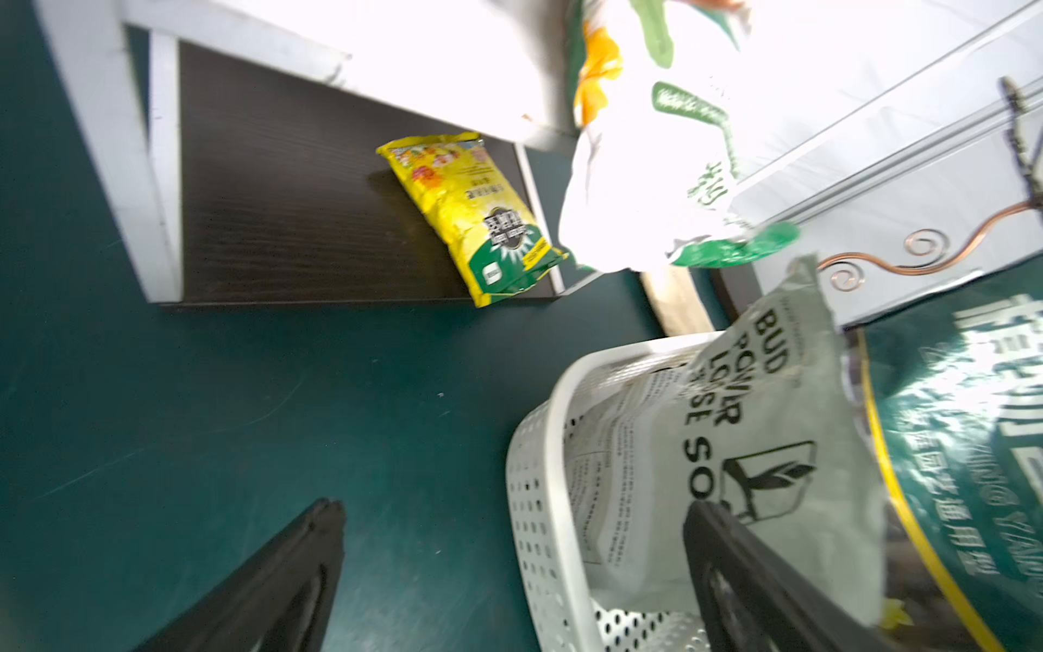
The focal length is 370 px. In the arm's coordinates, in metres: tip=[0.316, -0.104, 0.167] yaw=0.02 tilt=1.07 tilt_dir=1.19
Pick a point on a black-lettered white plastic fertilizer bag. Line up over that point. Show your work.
Black-lettered white plastic fertilizer bag: at (733, 428)
Going straight down, the gripper lands at: (359, 518)
Offset right in the image ≈ 0.112 m
Offset up in the image ≈ 0.034 m
Image right, in the arm's axes = (cos(yaw), sin(yaw)) = (cos(0.02), sin(0.02)) = (1.000, 0.020)
Image up, in the arm's axes = (-sin(yaw), cos(yaw)) = (-0.020, 1.000)
Move = offset right × image right + offset up × image up = 0.112 × (1.000, 0.020) + 0.034 × (-0.020, 1.000) = (0.111, 0.036) m
New position = tip + move = (0.316, -0.104) + (0.111, 0.036) = (0.427, -0.068) m
Distance to move = √(0.111² + 0.036²) = 0.117 m
Already lined up (within 0.02 m)? 0.117 ≥ 0.02, so no
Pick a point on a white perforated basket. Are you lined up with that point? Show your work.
White perforated basket: at (573, 623)
Going straight down, the gripper lands at: (359, 518)
Offset right in the image ≈ 0.086 m
Offset up in the image ≈ -0.041 m
Image right, in the arm's axes = (cos(yaw), sin(yaw)) = (cos(0.02), sin(0.02)) = (1.000, 0.020)
Image up, in the arm's axes = (-sin(yaw), cos(yaw)) = (-0.020, 1.000)
Move = offset right × image right + offset up × image up = 0.086 × (1.000, 0.020) + (-0.041) × (-0.020, 1.000) = (0.087, -0.039) m
New position = tip + move = (0.316, -0.104) + (0.087, -0.039) = (0.403, -0.143) m
Distance to move = √(0.087² + (-0.039)²) = 0.095 m
Lined up (within 0.02 m)? 0.095 ≥ 0.02, so no
